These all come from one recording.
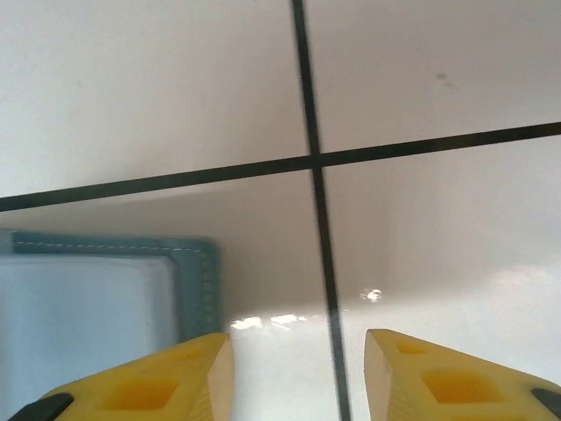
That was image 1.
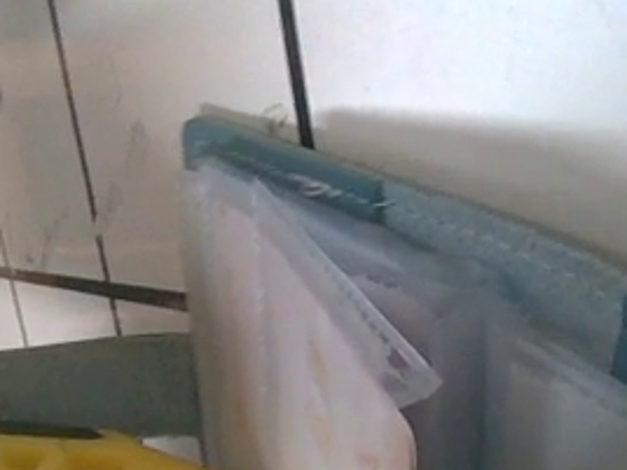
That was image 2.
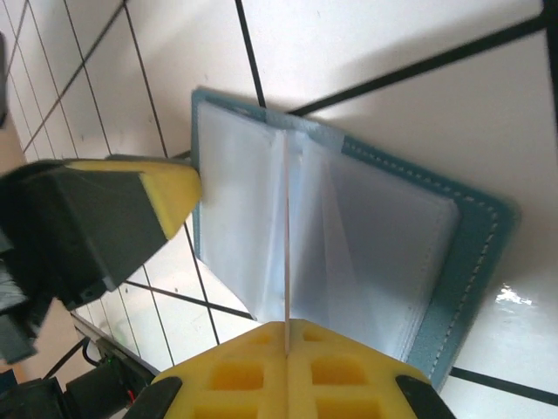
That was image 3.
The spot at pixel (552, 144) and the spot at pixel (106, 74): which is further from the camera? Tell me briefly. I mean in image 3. Looks like the spot at pixel (106, 74).
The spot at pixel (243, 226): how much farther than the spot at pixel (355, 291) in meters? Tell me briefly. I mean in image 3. Roughly 0.032 meters farther from the camera.
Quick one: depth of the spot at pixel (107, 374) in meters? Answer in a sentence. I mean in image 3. The depth is 0.425 meters.
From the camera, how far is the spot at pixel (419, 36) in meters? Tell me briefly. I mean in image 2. Somewhere near 0.106 meters.
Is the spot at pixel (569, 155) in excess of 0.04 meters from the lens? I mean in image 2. Yes
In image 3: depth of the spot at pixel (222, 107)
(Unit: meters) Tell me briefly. Depth: 0.164 meters.
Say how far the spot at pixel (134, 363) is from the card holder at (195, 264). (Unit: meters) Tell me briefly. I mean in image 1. About 0.045 meters apart.
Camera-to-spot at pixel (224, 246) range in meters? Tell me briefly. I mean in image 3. About 0.187 meters.
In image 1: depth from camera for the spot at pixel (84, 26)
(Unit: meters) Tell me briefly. 0.105 meters or so.
